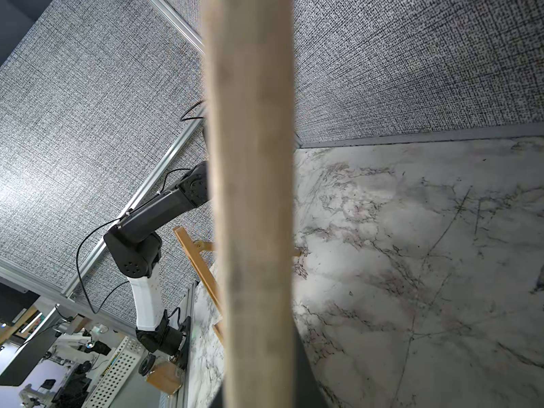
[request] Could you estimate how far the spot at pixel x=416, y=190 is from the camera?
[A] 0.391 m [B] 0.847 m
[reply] A
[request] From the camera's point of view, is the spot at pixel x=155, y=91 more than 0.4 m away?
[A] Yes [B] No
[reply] A
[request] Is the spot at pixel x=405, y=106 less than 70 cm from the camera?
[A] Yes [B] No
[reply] A
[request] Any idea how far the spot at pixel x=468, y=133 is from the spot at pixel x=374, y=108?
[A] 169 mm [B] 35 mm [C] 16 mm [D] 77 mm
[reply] A
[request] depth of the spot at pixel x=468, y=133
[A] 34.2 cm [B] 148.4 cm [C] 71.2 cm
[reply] A
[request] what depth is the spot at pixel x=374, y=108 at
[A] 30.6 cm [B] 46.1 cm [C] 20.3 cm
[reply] B
